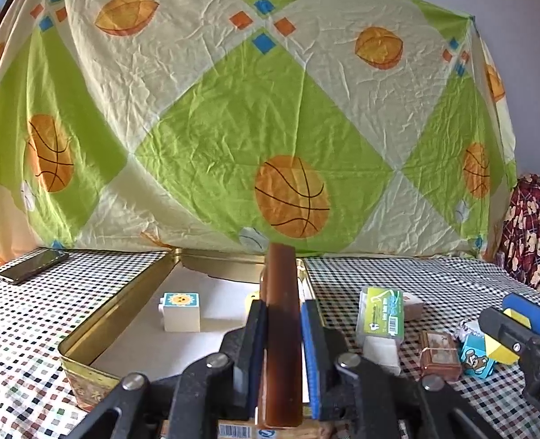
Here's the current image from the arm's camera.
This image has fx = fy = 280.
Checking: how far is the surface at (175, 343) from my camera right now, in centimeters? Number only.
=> 23.3
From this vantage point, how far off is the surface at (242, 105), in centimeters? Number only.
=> 47.4
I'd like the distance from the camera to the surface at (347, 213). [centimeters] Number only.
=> 55.0
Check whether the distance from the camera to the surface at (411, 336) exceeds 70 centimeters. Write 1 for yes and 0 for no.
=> 0
